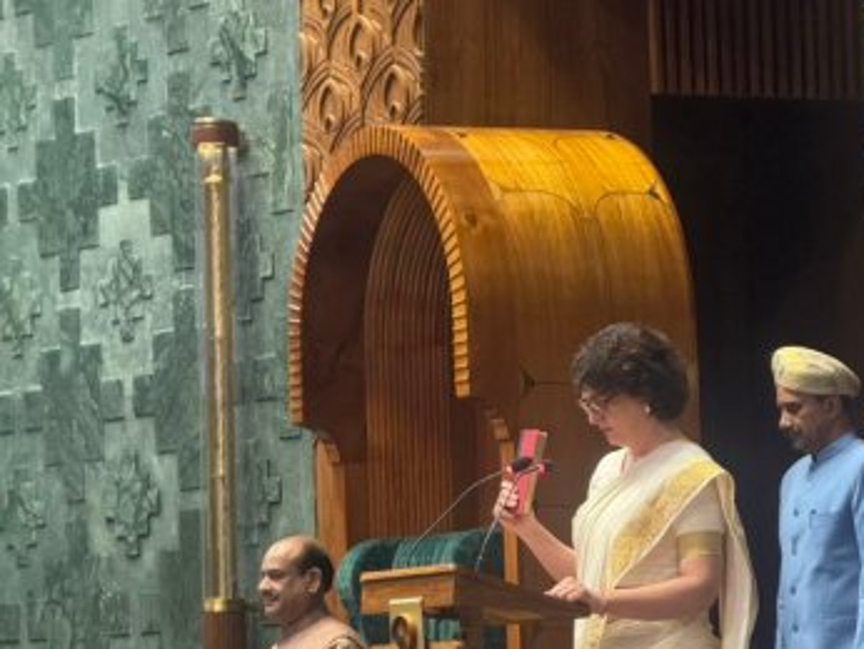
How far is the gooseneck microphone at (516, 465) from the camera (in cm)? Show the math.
Edge pixels: (410, 548), (519, 454)
Actual size across the line of sight ≈ 40.3 cm
Size in the image = √((519 − 410)² + (548 − 454)²) = 144 px
Focal length ≈ 3560 px
Depth = focal length × actual size / size in the image = 3560 × 40.3 / 144 = 996.3 cm
